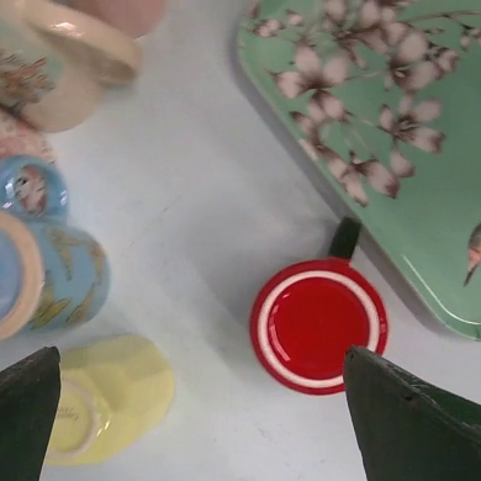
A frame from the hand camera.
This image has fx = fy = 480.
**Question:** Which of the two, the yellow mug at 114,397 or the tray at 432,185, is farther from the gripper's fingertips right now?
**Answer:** the tray

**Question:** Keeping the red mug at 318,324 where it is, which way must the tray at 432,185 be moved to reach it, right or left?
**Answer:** left

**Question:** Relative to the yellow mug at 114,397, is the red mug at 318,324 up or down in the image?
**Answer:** up

